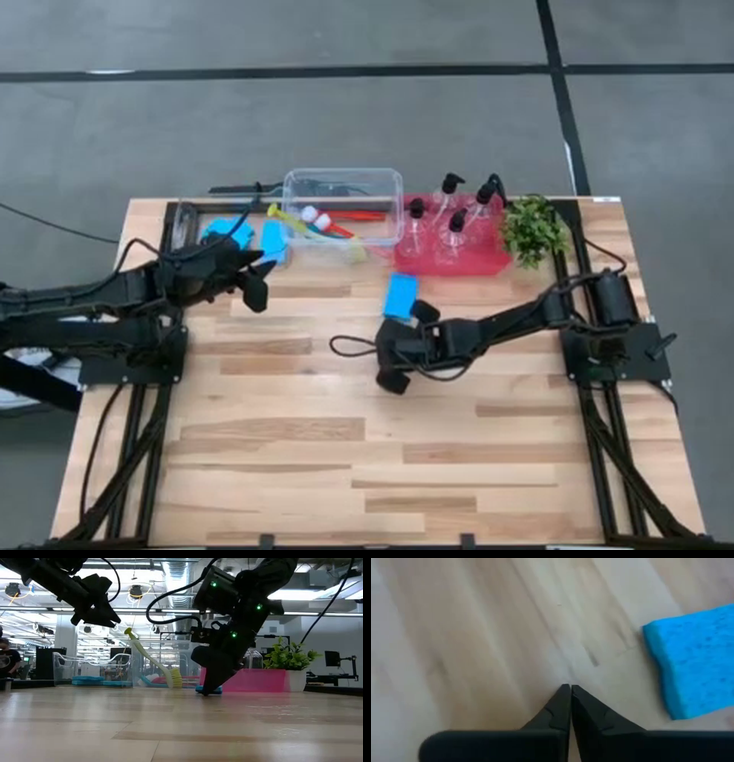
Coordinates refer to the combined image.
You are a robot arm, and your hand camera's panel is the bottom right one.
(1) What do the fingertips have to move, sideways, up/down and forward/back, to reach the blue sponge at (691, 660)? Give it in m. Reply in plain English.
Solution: Travel 0.062 m to the right, 0.023 m up and 0.007 m back.
